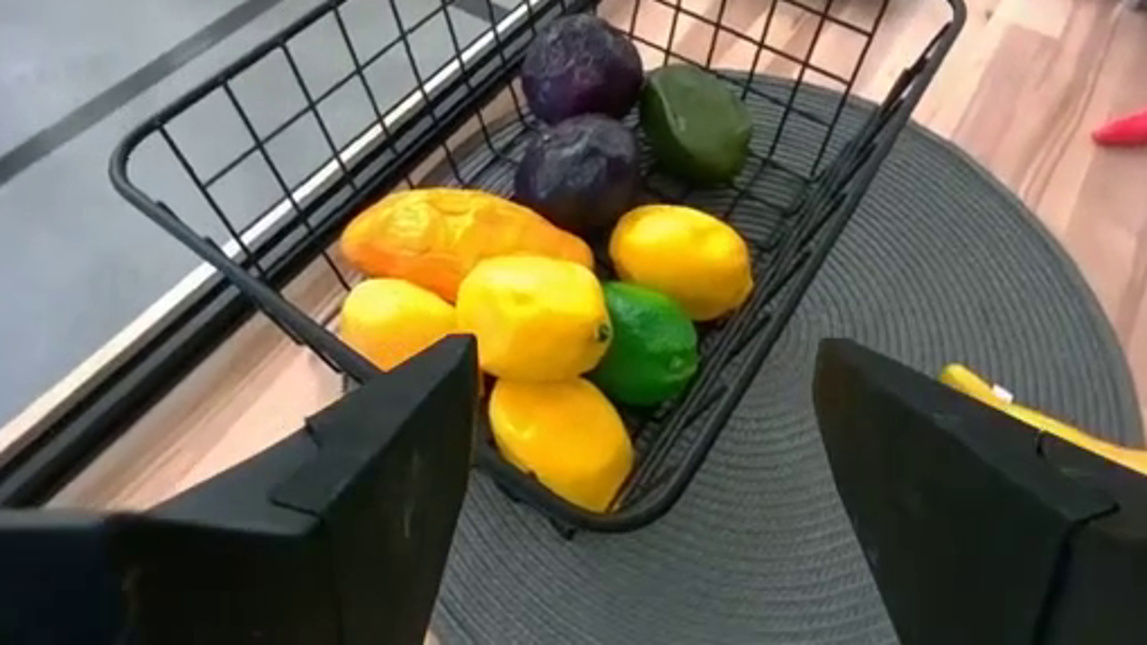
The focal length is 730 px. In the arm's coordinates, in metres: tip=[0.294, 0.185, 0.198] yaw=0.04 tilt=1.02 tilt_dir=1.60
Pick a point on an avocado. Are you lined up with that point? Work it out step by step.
Avocado: at (697, 127)
Where the gripper would land if it went straight down: (614, 641)
Gap right in the picture ≈ 0.047 m
Gap up in the picture ≈ 0.239 m
Picture right, in the arm's axes = (cos(yaw), sin(yaw)) = (cos(0.04), sin(0.04)) = (0.999, 0.040)
Picture up, in the arm's axes = (-sin(yaw), cos(yaw)) = (-0.040, 0.999)
Move = gap right × picture right + gap up × picture up = 0.047 × (0.999, 0.040) + 0.239 × (-0.040, 0.999) = (0.037, 0.241) m
Target = tip + move = (0.294, 0.185) + (0.037, 0.241) = (0.331, 0.426) m
Length of the move = √(0.037² + 0.241²) = 0.244 m
Lined up (within 0.02 m)? 0.244 ≥ 0.02, so no
